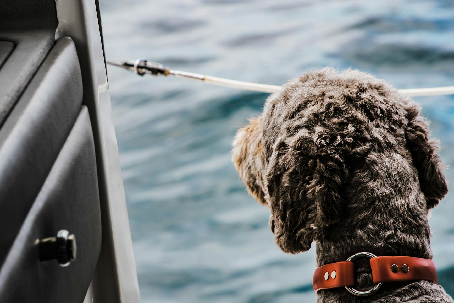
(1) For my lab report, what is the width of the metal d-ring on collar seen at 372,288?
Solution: 4.4 cm
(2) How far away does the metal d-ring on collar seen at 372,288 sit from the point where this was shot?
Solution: 72.6 cm
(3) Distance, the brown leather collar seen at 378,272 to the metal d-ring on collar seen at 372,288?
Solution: 1.8 cm
